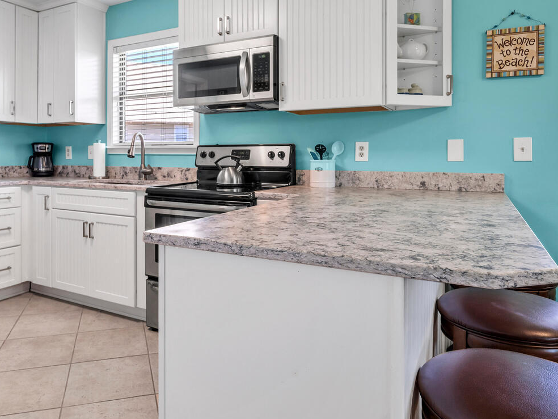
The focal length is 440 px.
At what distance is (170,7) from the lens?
3.38 metres

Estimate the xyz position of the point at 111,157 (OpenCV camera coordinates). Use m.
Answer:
(-1.48, -0.46, 3.79)

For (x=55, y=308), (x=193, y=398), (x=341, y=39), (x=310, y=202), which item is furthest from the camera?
(x=55, y=308)

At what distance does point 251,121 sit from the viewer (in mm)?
3118

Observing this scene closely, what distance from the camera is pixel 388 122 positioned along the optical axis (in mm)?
2702

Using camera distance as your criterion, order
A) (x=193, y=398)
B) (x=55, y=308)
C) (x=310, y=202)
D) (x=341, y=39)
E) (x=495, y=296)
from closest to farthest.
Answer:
(x=193, y=398) → (x=495, y=296) → (x=310, y=202) → (x=341, y=39) → (x=55, y=308)

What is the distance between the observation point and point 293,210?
5.15 feet

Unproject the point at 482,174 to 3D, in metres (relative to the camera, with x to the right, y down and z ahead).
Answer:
(1.10, -0.20, 2.50)

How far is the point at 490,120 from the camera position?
2453 mm

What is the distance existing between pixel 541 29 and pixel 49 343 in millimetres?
3198

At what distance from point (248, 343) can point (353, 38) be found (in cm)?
190

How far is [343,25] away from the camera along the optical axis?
2.42 m

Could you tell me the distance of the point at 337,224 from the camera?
1237mm

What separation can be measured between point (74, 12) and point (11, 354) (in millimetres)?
2599

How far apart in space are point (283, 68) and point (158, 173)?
1.48 m

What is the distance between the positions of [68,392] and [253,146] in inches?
70.1

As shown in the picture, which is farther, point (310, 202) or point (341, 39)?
point (341, 39)

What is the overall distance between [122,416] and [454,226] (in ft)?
5.15

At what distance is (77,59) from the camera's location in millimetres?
3442

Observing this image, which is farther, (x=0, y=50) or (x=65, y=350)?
(x=0, y=50)

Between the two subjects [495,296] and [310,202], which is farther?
[310,202]

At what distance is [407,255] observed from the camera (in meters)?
0.86

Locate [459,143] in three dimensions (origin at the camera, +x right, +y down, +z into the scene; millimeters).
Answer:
(1001, -380, 2537)
